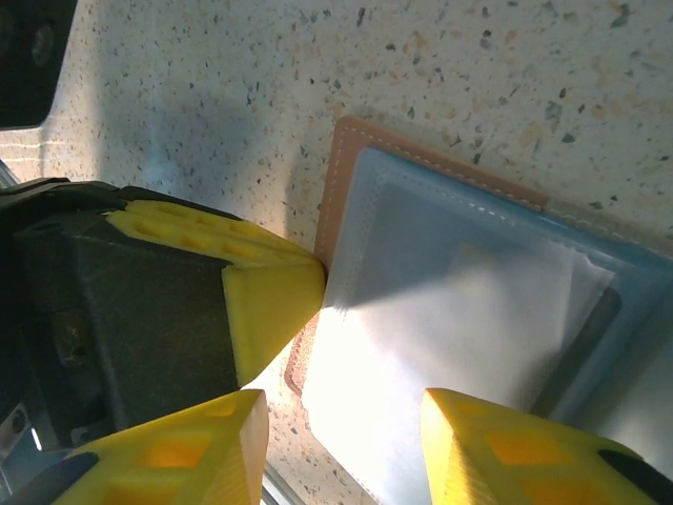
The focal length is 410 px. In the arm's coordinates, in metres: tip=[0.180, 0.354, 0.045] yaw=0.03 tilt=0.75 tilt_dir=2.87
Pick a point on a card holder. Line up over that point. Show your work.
Card holder: pixel (347, 158)
Spot straight below the gripper: (408, 364)
Gap right in the image ≈ -0.026 m
Gap up in the image ≈ 0.054 m
Image right, in the arm's axes = (cos(yaw), sin(yaw)) = (cos(0.03), sin(0.03)) = (1.000, 0.030)
Image up, in the arm's axes = (-sin(yaw), cos(yaw)) = (-0.030, 1.000)
Move = gap right · image right + gap up · image up = -0.026 · (1.000, 0.030) + 0.054 · (-0.030, 1.000) = (-0.028, 0.053) m
Target = tip + move = (0.180, 0.354) + (-0.028, 0.053) = (0.152, 0.407) m
Distance to move = √((-0.028)² + 0.053²) = 0.060 m
Lined up before the move (within 0.02 m)? 0.060 ≥ 0.02, so no
